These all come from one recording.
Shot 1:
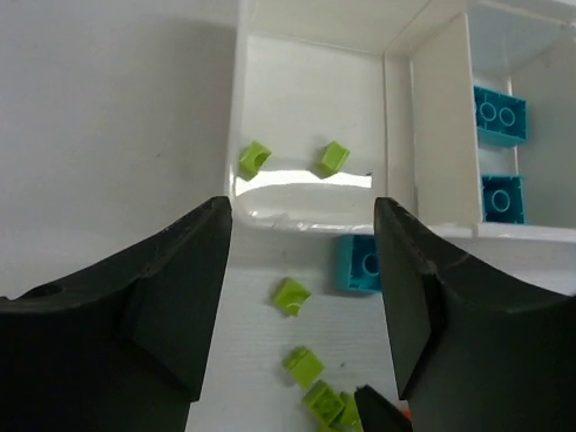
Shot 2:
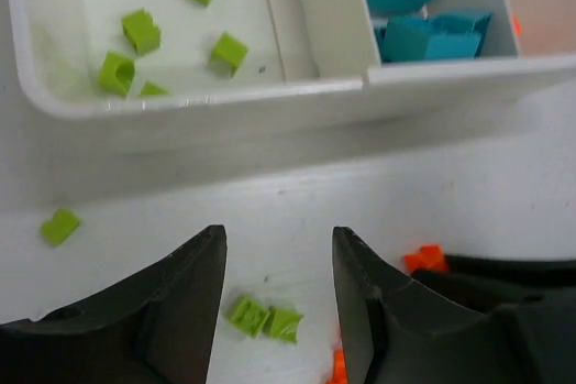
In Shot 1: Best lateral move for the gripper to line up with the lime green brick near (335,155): right.
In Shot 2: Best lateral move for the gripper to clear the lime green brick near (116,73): right.
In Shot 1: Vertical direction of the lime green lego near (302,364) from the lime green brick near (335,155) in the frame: down
